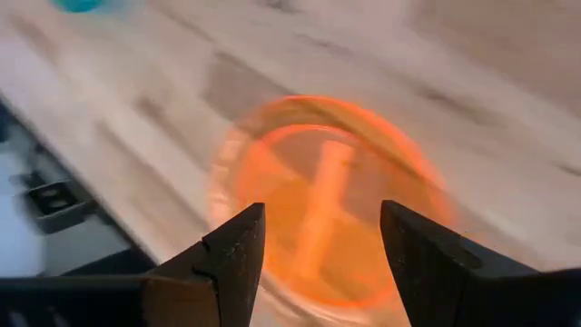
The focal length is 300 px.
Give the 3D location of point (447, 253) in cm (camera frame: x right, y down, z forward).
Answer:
(3.4, 2.0, 6.6)

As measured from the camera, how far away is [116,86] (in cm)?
27.0

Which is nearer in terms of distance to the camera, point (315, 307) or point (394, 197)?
point (394, 197)

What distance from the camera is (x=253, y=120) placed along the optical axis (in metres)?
0.199

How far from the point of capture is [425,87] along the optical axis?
0.467ft

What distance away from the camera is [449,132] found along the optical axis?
5.58 inches

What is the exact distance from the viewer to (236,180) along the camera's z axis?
22.2 centimetres

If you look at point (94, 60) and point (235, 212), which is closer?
point (235, 212)

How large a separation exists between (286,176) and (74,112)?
0.278m

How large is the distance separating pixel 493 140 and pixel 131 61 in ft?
0.891

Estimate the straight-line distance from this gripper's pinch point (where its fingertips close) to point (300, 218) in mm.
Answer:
93

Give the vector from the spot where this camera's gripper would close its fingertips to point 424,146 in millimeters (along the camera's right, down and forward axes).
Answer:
(55, -27, 40)

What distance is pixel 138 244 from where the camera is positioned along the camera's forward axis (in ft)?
1.046

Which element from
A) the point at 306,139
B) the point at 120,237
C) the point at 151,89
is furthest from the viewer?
the point at 120,237

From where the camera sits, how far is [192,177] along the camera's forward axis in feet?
0.810

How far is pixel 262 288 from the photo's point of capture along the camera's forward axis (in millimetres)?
237

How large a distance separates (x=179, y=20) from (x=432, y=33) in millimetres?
172

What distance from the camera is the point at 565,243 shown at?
13.0 centimetres

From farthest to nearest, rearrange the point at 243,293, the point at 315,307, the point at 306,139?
1. the point at 315,307
2. the point at 306,139
3. the point at 243,293

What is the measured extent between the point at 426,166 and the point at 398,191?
0.067 ft

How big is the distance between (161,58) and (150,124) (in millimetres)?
60

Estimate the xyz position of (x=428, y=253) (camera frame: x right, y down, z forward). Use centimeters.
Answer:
(3.3, 2.2, 7.3)

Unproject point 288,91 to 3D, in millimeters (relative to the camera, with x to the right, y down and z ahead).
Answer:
(-5, -44, 180)

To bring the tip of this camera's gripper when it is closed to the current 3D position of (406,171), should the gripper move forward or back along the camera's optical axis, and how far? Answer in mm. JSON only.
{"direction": "forward", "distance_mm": 47}

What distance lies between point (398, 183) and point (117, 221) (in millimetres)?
315

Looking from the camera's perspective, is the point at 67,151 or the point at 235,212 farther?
the point at 67,151

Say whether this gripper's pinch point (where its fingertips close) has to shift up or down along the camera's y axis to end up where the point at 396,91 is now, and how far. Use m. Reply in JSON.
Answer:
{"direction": "up", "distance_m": 0.055}
